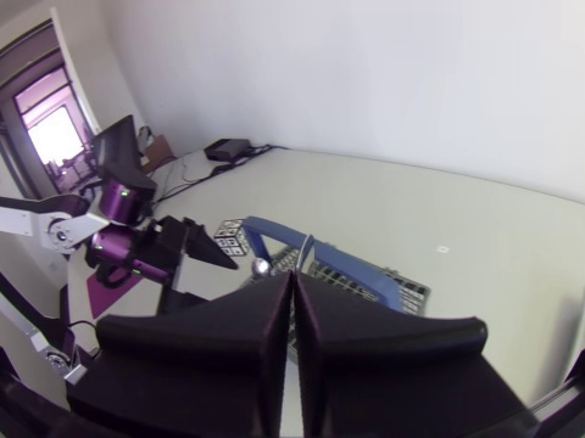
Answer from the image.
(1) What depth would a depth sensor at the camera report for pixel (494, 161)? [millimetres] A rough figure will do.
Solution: About 527 mm
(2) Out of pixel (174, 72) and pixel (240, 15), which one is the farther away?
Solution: Pixel (174, 72)
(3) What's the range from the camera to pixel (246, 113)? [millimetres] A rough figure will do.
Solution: About 1105 mm
